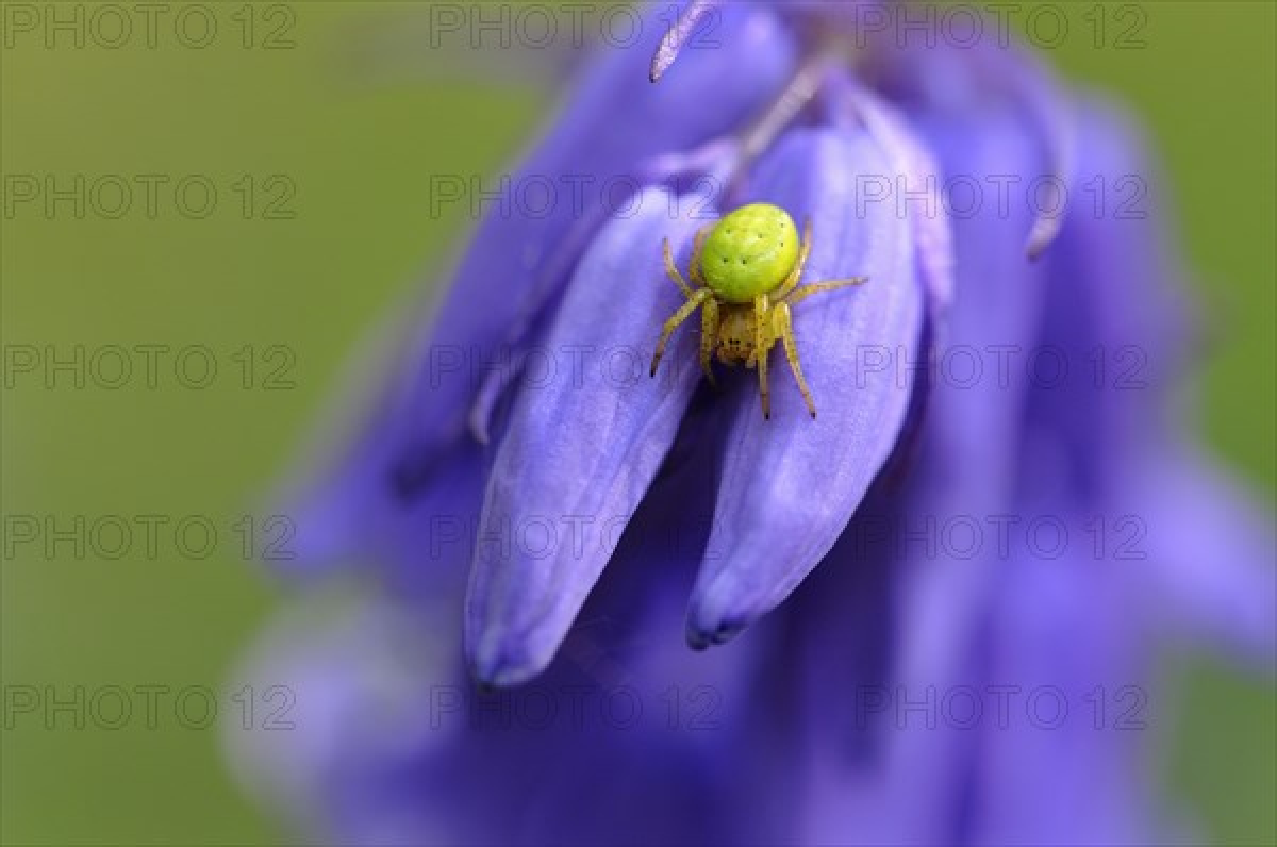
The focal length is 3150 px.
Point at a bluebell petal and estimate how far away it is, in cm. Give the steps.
Location: (854, 401)
Opposite edges: (731, 635), (875, 145)
Size in the image = √((875 − 731)² + (635 − 145)²) = 511 px
Actual size ≈ 1.7 cm
Depth = focal length × actual size / size in the image = 3150 × 1.7 / 511 = 10.5 cm
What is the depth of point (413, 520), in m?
0.125
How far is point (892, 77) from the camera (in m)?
0.120
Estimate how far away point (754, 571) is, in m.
0.101
